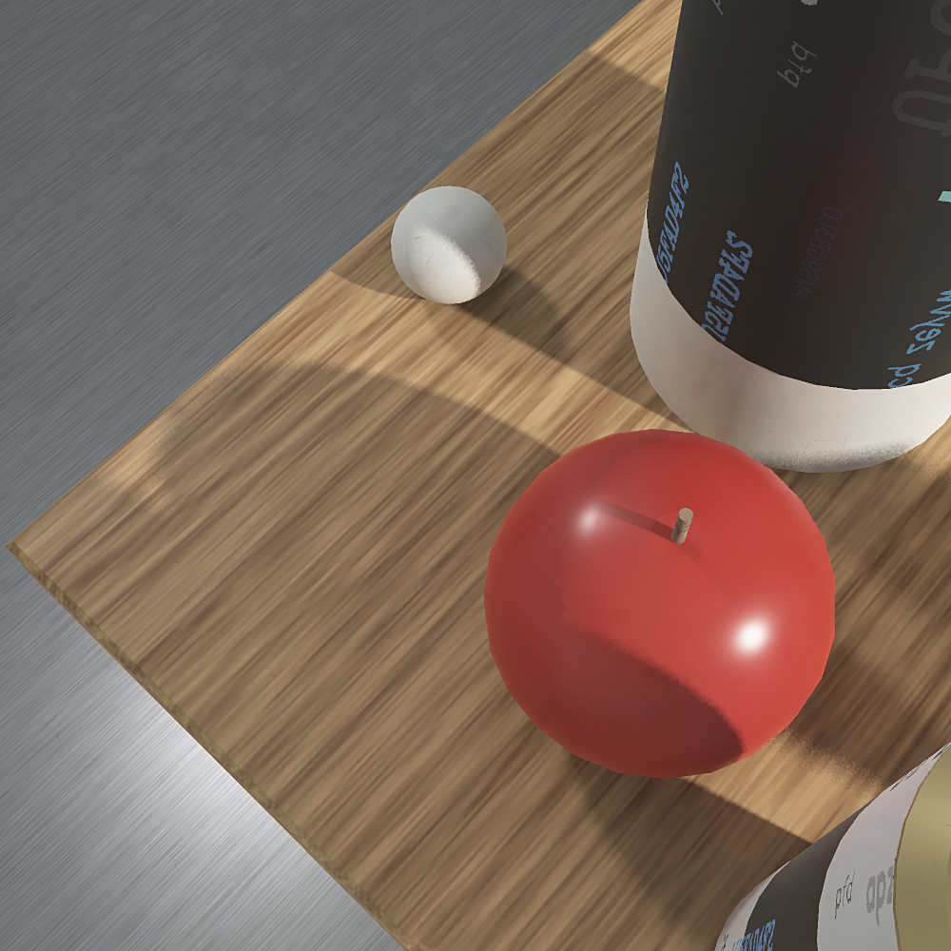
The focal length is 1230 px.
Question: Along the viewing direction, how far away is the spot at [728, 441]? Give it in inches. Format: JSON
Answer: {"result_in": 11.7}

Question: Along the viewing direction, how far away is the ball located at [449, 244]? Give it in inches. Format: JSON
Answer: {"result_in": 11.7}

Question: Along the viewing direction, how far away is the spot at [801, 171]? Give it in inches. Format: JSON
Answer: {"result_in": 8.4}

